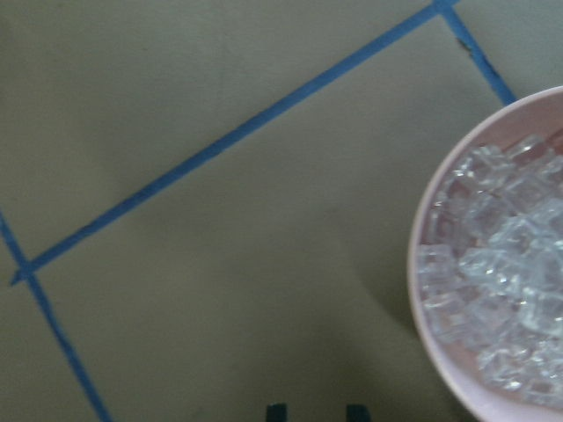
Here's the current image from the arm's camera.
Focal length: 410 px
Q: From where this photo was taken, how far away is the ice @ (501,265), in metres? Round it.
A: 0.25 m.
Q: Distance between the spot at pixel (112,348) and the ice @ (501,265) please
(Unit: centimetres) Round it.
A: About 30 cm apart.
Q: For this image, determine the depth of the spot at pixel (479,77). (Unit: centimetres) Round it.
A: About 31 cm from the camera.
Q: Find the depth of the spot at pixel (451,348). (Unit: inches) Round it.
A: Somewhere near 10 in.
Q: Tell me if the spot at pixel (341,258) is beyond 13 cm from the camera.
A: Yes.
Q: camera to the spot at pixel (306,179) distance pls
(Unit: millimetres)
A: It's about 321 mm away.
